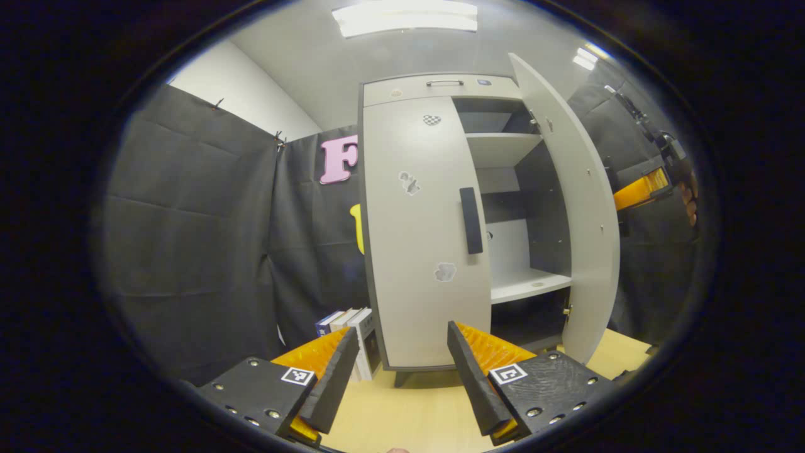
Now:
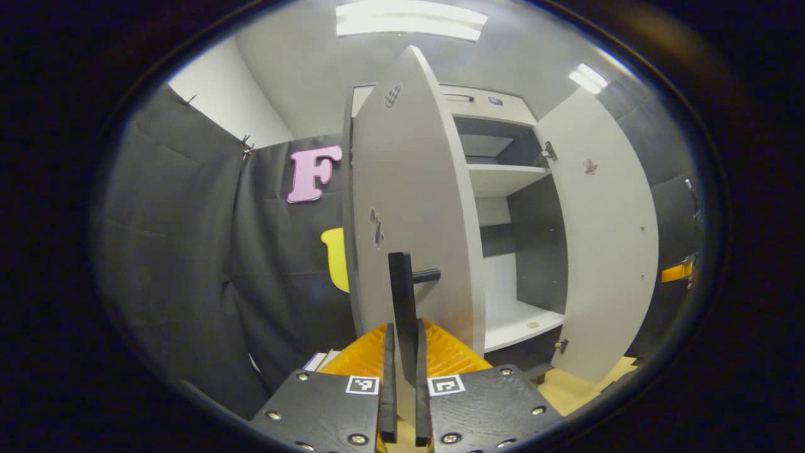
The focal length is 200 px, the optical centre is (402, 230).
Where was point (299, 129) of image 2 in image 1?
[325, 122]
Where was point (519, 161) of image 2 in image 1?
[518, 132]
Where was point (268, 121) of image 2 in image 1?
[296, 117]
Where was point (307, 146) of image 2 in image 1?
[335, 136]
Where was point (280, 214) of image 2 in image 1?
[314, 194]
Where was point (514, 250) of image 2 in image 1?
[524, 216]
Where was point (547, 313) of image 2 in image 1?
[555, 276]
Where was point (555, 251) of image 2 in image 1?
[556, 212]
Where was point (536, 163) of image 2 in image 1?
[530, 131]
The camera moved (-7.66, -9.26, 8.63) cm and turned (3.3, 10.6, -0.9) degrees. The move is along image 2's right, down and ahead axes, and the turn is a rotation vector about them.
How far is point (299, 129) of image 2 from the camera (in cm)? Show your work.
In image 1: (325, 122)
Lens distortion: too large to triangulate
Depth by eye ~ 214.1 cm
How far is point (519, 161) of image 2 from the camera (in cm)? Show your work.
In image 1: (518, 132)
Lens distortion: too large to triangulate
Depth by eye ~ 53.8 cm
